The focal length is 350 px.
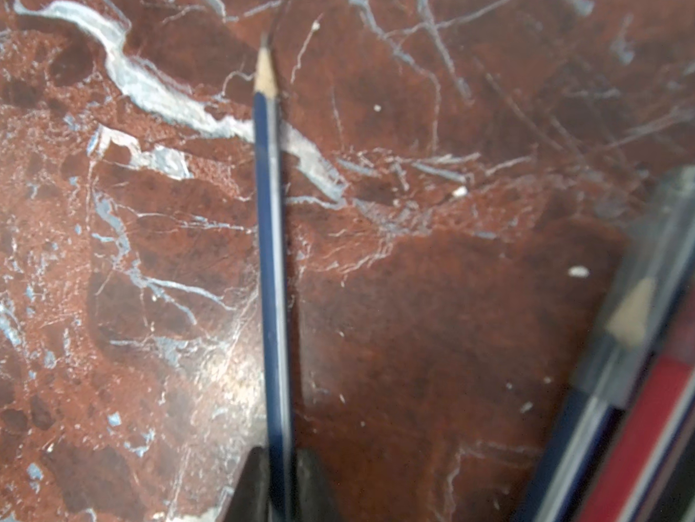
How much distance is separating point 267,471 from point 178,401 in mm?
35

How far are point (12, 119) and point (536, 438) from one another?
0.176 m

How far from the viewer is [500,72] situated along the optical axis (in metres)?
0.092

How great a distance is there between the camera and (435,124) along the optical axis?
0.305 feet

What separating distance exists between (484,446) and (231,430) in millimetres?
65

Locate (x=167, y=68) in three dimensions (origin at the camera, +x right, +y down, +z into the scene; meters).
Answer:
(-0.053, -0.053, 0.097)

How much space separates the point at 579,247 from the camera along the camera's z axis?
0.092 metres

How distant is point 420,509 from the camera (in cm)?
9.4

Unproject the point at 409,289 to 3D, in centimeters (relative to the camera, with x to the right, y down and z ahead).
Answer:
(1.4, 0.7, 9.4)

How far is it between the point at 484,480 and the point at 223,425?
0.068m

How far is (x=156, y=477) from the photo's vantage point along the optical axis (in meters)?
0.098

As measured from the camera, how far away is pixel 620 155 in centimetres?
9.1

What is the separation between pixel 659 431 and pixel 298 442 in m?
0.078

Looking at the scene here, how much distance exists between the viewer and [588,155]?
0.091 m

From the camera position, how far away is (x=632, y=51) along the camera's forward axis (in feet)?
0.298

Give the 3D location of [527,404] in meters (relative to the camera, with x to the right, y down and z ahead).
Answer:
(0.041, 0.031, 0.093)

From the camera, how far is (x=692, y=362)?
84 millimetres

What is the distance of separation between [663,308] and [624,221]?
0.72 inches
